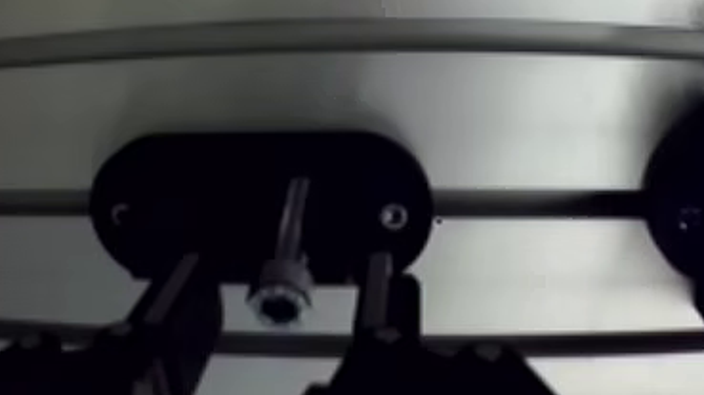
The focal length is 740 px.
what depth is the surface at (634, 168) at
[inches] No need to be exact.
Somewhere near 8 inches.
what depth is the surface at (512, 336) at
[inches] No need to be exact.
Somewhere near 9 inches.
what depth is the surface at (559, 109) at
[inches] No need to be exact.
Somewhere near 8 inches.
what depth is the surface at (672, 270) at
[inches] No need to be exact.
Somewhere near 9 inches.
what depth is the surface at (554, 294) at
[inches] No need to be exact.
Somewhere near 9 inches.
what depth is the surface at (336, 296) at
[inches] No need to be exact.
Somewhere near 9 inches.
